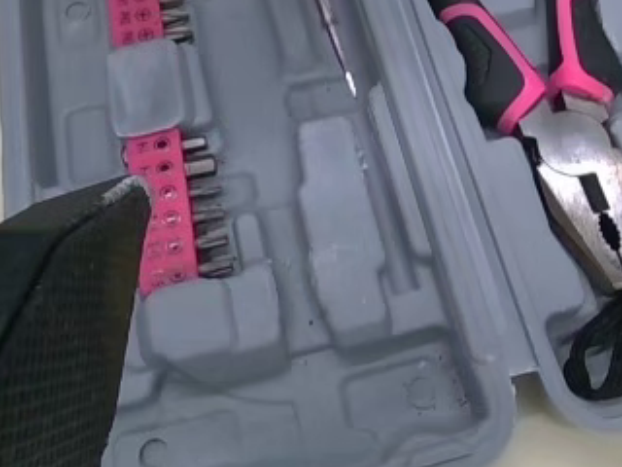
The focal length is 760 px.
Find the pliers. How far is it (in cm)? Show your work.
Pixel: (554, 113)
Opposite edges: (468, 101), (613, 49)
Span in the image = √((613 - 468)² + (101 - 49)²) = 154 px
True span ≈ 4.8 cm
Distance = focal length × true span / span in the image = 760 × 4.8 / 154 = 23.7 cm
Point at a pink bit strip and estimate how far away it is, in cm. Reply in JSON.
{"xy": [152, 156], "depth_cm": 21.7}
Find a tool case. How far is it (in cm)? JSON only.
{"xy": [335, 376], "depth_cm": 19.9}
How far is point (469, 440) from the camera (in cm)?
18.3
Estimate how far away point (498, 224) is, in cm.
20.7
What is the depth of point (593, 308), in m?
0.205
